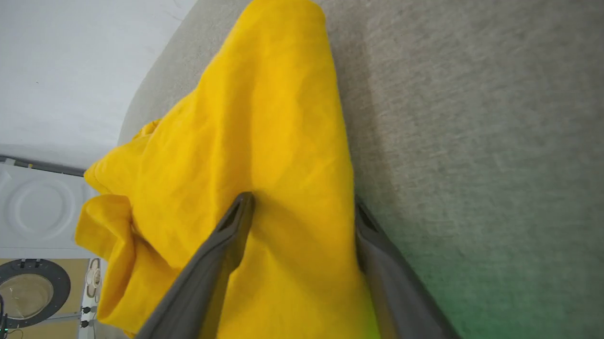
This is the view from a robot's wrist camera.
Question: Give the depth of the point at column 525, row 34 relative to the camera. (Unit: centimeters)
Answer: About 7.1 centimeters.

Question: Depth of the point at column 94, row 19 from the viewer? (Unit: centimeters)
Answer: About 51.2 centimeters.

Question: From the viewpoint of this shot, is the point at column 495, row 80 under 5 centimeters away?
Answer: No.

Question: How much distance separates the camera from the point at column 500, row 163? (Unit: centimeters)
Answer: About 7.3 centimeters.

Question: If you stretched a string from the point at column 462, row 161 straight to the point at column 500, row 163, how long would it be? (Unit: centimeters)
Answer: About 1.0 centimeters.

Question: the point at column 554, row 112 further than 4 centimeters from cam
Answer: Yes.

